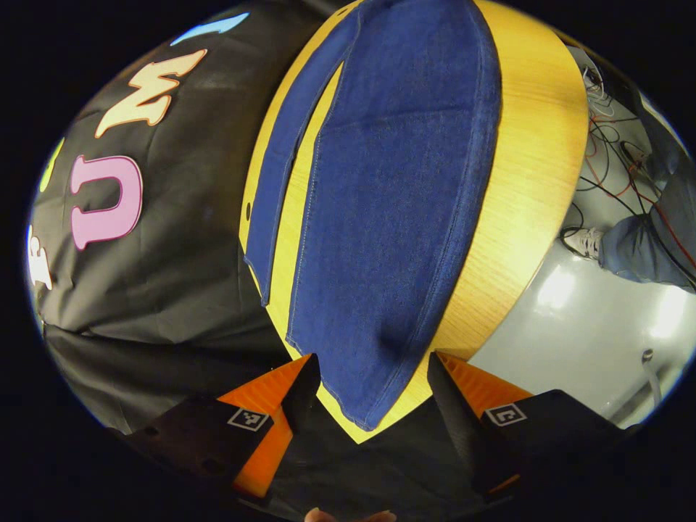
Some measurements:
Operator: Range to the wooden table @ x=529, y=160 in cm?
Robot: The wooden table @ x=529, y=160 appears at a camera distance of 7.8 cm.
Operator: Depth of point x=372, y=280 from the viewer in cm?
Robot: Relative to the camera, point x=372, y=280 sits at a depth of 17.9 cm.
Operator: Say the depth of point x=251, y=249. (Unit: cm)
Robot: Along the camera's viewing axis, point x=251, y=249 is 51.9 cm out.
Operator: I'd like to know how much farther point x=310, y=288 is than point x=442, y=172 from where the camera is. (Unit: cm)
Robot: Point x=310, y=288 is farther from the camera than point x=442, y=172 by 14.9 cm.
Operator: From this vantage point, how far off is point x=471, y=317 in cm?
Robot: Point x=471, y=317 has a depth from the camera of 11.4 cm.
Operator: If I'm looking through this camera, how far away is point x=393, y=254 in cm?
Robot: The distance between the lens and point x=393, y=254 is 15.9 cm.
